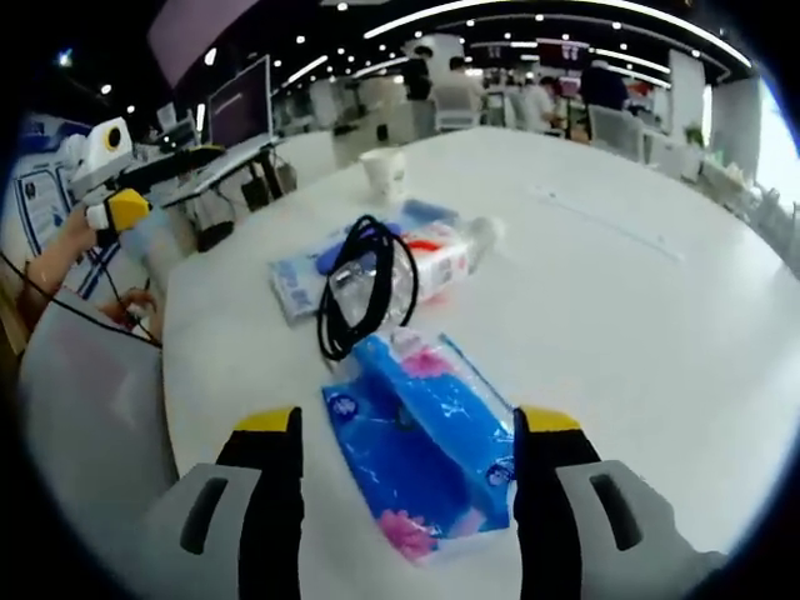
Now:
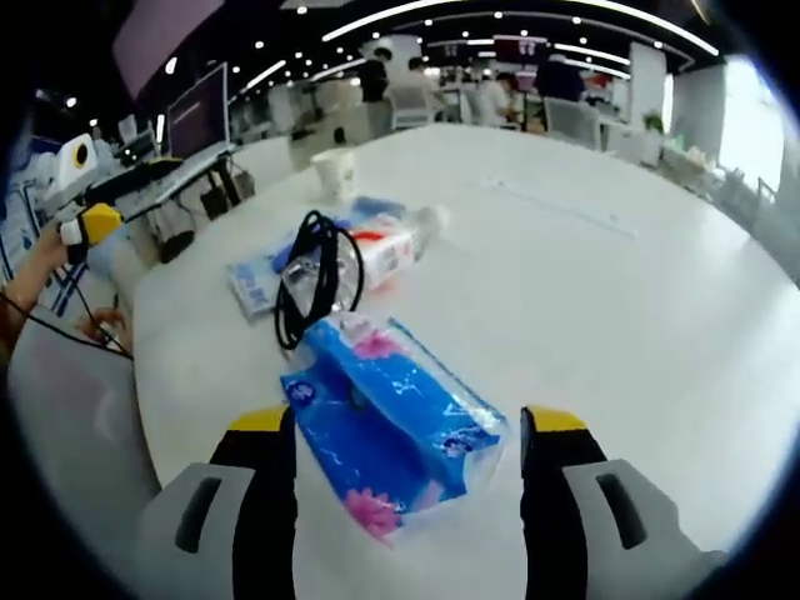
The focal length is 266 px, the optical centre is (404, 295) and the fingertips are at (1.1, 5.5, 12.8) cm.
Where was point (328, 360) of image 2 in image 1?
[376, 377]
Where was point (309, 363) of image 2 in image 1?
[353, 375]
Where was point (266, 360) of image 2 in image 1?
[307, 367]
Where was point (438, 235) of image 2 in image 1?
[492, 247]
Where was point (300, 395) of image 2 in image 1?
[342, 409]
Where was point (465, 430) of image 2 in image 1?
[510, 458]
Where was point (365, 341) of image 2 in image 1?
[414, 357]
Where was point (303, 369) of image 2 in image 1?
[346, 381]
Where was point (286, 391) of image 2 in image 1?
[327, 404]
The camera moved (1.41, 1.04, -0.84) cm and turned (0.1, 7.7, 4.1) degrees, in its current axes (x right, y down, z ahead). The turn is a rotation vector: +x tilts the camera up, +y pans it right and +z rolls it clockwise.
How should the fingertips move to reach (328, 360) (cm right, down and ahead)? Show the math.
In image 1: (376, 377)
Lens distortion: small
Corrected for the turn = (376, 377) rotated by (-0.1, -7.7, -4.1) degrees = (345, 382)
Disparity in y = 382 - 360 = 22 px
Pixels from centre = 382 - 295 = 87 px
Depth = (focal length * move down - pixels from centre * move ahead) / disparity = (266 * 1.04 - 87 * (-0.84)) / 22 = (276.64 - (-73.08)) / 22 = 349.72 / 22 = 15.9 cm
Right of the camera ≈ -4.8 cm
Down from the camera ≈ 4.1 cm
Offset = (right, down, depth) - fingertips = (-4.8, 4.1, 15.9) - (1.1, 5.5, 12.8) = (-5.9, -1.4, 3.1) cm
Between the fingers? no
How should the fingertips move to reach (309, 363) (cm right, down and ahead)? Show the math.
In image 1: (353, 375)
Lens distortion: small
Corrected for the turn = (353, 375) rotated by (-0.1, -7.7, -4.1) degrees = (321, 383)
Disparity in y = 383 - 363 = 20 px
Pixels from centre = 383 - 295 = 88 px
Depth = (focal length * move down - pixels from centre * move ahead) / disparity = (266 * 1.04 - 88 * (-0.84)) / 20 = (276.64 - (-73.92)) / 20 = 350.56 / 20 = 17.5 cm
Right of the camera ≈ -6.8 cm
Down from the camera ≈ 4.8 cm
Offset = (right, down, depth) - fingertips = (-6.8, 4.8, 17.5) - (1.1, 5.5, 12.8) = (-7.9, -0.7, 4.7) cm
Between the fingers? no
